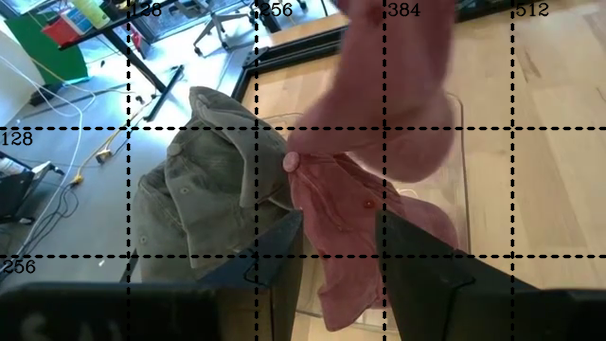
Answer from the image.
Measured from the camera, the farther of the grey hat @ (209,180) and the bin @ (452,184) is the bin.
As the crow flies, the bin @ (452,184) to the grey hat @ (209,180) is 29 cm.
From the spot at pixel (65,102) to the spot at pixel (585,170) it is 512 cm.
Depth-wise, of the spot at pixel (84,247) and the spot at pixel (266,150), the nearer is the spot at pixel (266,150).
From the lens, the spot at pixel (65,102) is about 399 cm away.
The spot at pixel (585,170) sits 34 cm from the camera.
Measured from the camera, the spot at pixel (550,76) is 42 cm away.
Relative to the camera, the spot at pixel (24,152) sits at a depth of 350 cm.
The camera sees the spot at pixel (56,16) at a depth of 209 cm.
